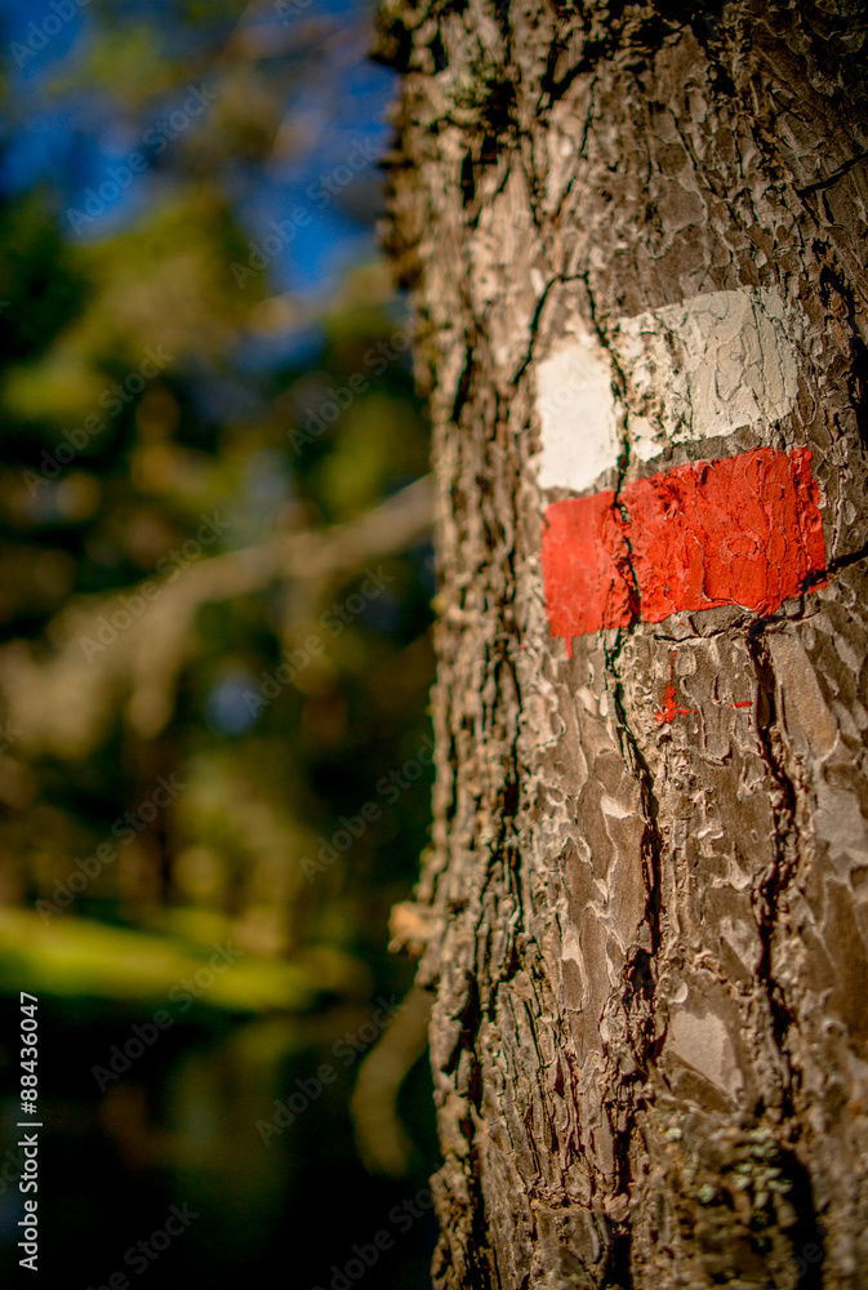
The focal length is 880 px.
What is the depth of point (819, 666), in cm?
29.1
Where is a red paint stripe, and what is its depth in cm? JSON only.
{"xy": [685, 543], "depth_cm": 31.1}
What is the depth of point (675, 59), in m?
0.331
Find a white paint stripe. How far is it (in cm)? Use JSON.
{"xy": [666, 382], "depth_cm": 31.8}
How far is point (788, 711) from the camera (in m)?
0.292
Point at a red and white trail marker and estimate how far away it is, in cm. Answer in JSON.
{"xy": [694, 501], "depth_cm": 31.1}
